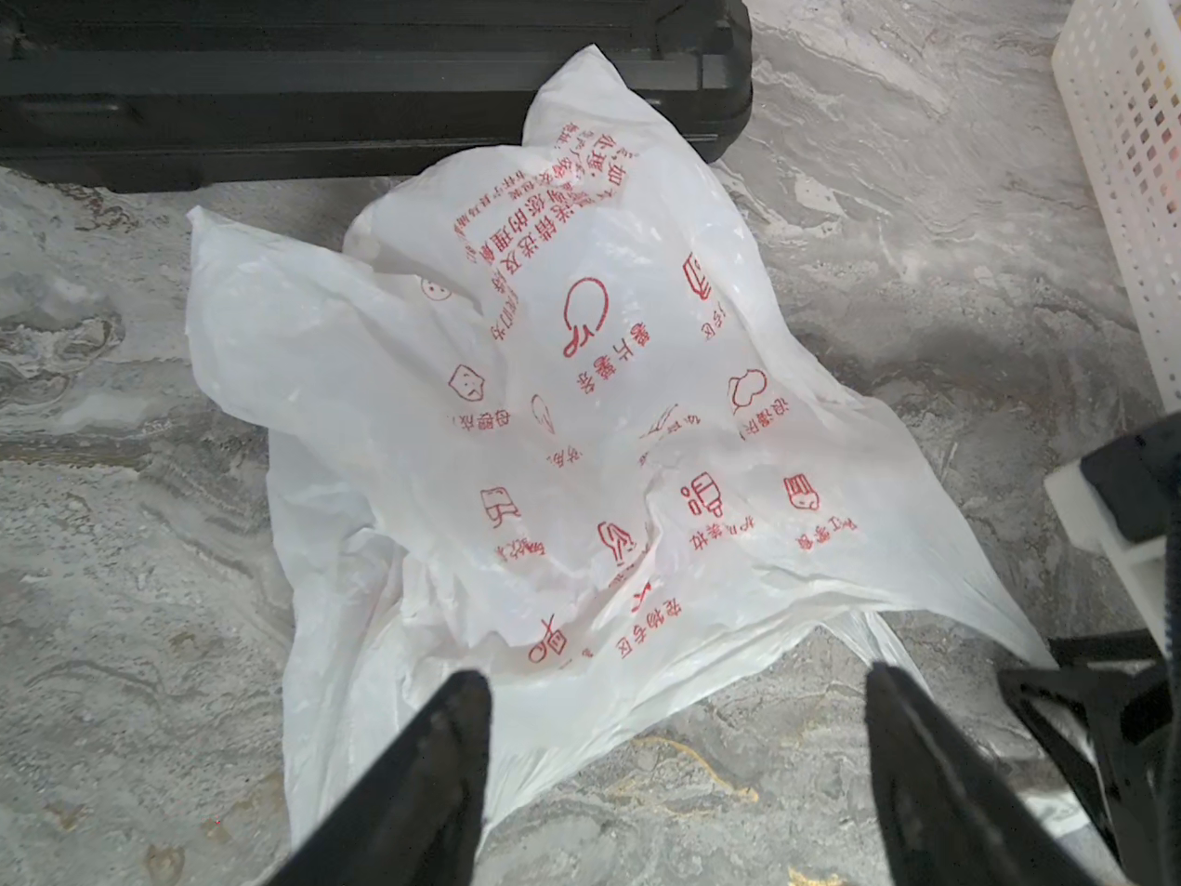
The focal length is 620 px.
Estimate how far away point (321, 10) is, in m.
0.284
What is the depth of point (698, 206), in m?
0.263
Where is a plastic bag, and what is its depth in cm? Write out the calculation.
Pixel: (577, 404)
Endpoints: (489, 148), (662, 720)
Apparent size = √((662 − 489)² + (720 − 148)²) = 598 px
Physical size ≈ 22.7 cm
Distance = focal length × physical size ÷ apparent size = 620 × 22.7 ÷ 598 = 23.5 cm
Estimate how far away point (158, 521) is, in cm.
27.7
